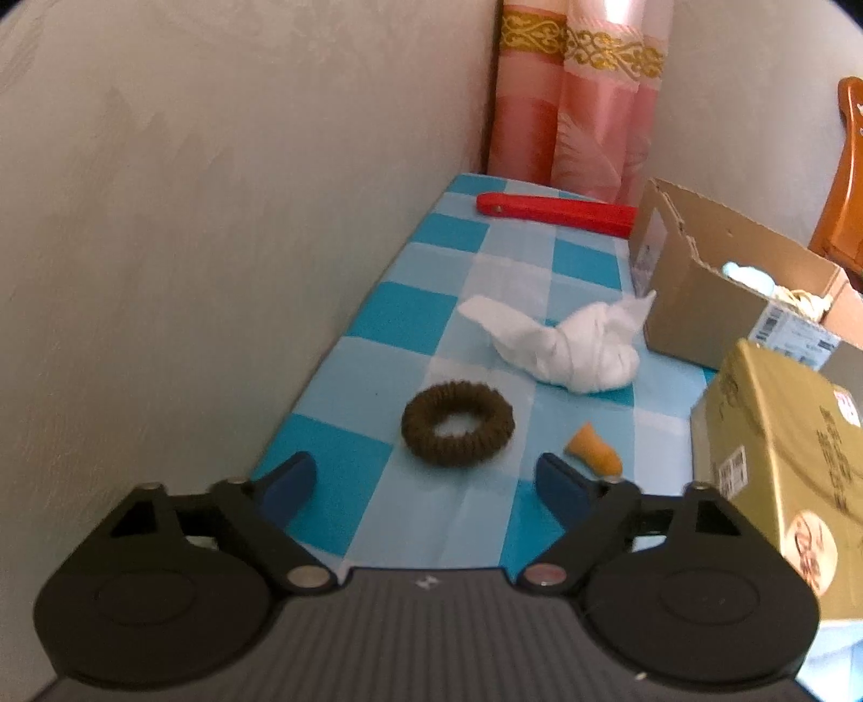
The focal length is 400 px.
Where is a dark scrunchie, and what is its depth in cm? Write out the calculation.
Location: (442, 400)
Opposite edges: (403, 437), (512, 411)
Size in pixels = sqrt((512 - 403)^2 + (437 - 411)^2) = 112 px
True size ≈ 4.8 cm
Depth = focal length * true size / size in pixels = 400 * 4.8 / 112 = 17.1 cm
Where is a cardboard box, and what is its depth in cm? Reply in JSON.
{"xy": [684, 237], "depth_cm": 18.1}
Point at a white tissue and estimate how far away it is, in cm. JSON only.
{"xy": [588, 354], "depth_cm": 17.8}
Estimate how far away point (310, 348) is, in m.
0.192
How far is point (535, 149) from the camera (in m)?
0.480
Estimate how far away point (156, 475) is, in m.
0.102
